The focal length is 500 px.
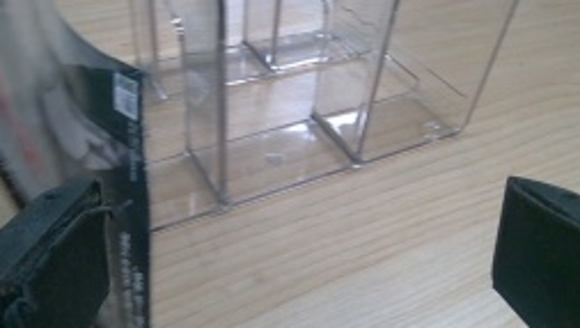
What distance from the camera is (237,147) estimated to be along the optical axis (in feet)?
0.918

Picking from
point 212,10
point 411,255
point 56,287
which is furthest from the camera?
point 411,255

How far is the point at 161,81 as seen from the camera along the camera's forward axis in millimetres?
318

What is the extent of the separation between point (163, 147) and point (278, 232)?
8.4 cm

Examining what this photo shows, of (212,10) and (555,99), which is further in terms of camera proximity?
(555,99)

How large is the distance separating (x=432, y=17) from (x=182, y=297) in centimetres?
22.5

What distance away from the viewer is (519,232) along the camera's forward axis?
91 millimetres

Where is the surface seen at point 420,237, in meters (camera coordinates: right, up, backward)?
(0.063, -0.036, -0.248)

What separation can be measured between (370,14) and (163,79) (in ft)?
0.483

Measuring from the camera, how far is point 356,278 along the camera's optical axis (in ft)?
0.740

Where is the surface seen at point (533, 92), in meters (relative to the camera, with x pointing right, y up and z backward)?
(0.165, 0.049, -0.356)

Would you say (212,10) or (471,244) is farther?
(471,244)

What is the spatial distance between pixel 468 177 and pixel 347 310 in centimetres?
11.6

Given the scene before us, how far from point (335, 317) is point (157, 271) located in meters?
0.080

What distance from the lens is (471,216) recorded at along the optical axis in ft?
0.859

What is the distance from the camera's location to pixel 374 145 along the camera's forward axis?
0.966 feet

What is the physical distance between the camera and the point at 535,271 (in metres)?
0.087

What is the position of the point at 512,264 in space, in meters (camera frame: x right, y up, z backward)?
(0.040, -0.018, -0.093)

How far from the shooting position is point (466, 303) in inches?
8.75

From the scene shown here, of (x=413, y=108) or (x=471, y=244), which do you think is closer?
(x=471, y=244)

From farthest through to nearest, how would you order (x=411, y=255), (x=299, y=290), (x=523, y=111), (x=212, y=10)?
(x=523, y=111) > (x=411, y=255) > (x=299, y=290) > (x=212, y=10)

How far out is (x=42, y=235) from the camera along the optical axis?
7.0 cm

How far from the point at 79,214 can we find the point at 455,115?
0.281m
